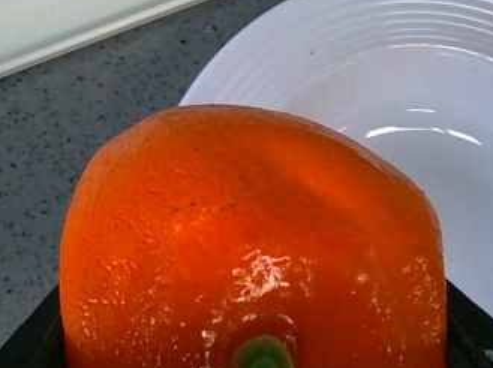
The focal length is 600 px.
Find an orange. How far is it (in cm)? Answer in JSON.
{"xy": [255, 289], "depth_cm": 7.5}
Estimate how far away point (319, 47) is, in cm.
21.6
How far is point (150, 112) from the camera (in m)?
0.233
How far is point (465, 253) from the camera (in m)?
0.229
